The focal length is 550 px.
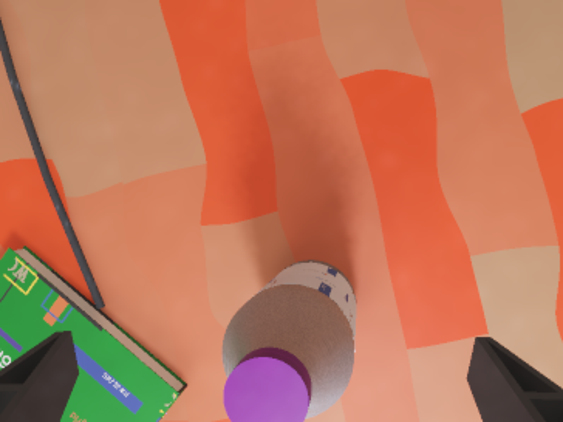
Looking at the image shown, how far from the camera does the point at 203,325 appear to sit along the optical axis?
0.37m

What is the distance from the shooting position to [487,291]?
1.135 ft

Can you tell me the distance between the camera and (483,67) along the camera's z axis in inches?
13.57

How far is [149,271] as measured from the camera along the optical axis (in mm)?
378

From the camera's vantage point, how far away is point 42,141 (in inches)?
15.24

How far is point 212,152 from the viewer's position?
370mm

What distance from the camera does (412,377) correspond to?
35.3cm
